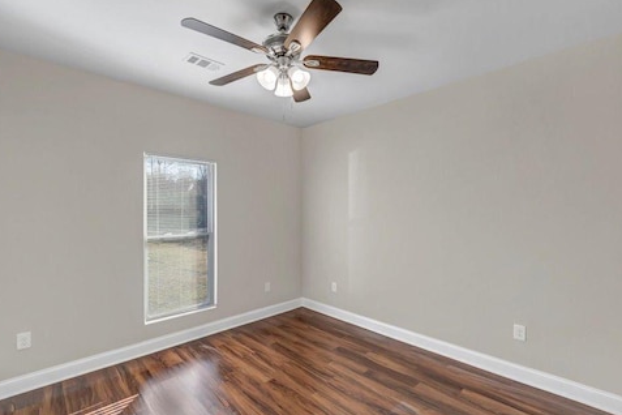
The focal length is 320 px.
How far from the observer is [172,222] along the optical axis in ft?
11.0

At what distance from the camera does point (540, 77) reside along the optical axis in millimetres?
2399

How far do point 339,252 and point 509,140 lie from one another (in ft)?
7.26

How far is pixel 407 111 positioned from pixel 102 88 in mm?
2899

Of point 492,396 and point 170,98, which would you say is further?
point 170,98

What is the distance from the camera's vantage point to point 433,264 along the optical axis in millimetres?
3073

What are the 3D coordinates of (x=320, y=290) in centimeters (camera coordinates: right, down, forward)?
(13, 112, 426)

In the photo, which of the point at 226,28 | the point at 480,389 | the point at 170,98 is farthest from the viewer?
the point at 170,98

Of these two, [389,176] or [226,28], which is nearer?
[226,28]

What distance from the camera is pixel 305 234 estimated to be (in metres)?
4.48

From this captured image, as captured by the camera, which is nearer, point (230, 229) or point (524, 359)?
point (524, 359)

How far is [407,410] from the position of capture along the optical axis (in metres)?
2.19

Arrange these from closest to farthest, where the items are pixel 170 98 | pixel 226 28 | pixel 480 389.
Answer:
pixel 226 28
pixel 480 389
pixel 170 98

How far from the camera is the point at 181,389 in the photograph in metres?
2.46

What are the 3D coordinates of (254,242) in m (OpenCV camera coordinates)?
(-0.70, 0.44, 4.00)

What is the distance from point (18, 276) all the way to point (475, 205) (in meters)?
3.75

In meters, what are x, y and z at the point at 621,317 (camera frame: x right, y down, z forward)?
(2.08, 0.74, 2.08)

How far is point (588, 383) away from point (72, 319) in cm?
401

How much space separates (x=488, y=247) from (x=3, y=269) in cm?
383

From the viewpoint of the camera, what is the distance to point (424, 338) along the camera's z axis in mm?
3127

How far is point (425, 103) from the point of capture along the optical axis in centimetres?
312

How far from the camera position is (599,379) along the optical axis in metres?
2.17

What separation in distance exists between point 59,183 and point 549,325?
404 centimetres
